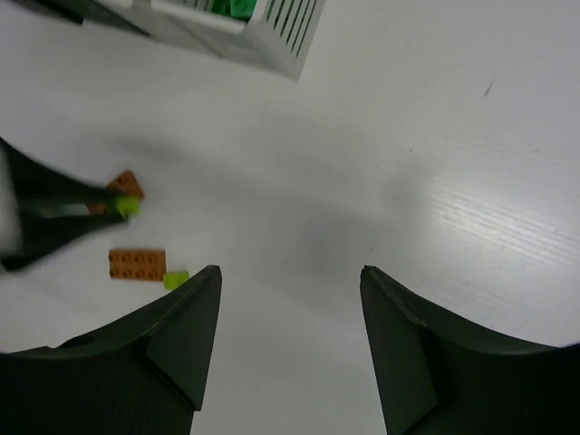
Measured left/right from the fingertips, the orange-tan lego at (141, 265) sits 15.3 centimetres left.
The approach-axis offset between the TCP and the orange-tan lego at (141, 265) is 12.3 centimetres.
